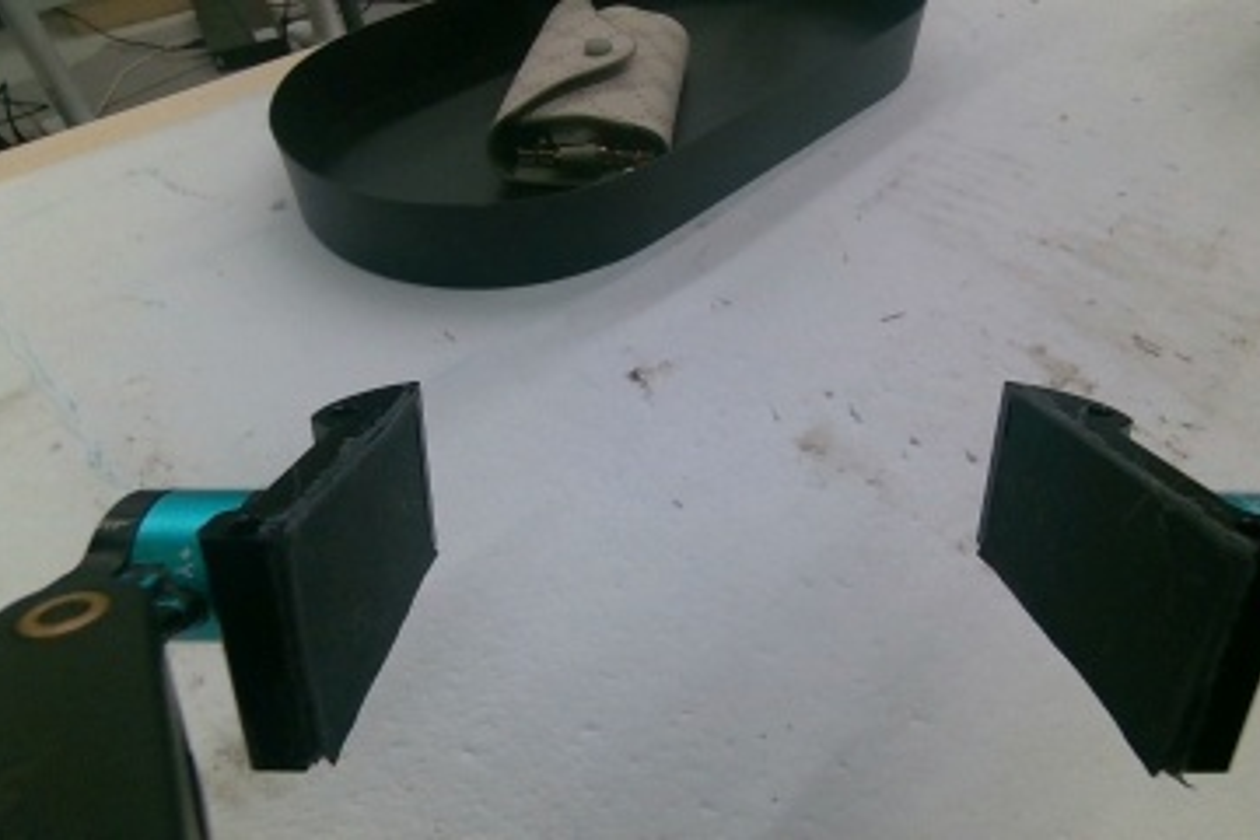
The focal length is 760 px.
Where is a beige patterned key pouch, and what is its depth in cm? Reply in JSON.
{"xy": [586, 117], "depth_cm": 25.6}
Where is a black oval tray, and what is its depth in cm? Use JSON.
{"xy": [386, 103], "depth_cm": 30.4}
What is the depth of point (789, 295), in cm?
23.1
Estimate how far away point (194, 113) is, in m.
0.320
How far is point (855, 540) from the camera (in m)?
0.171
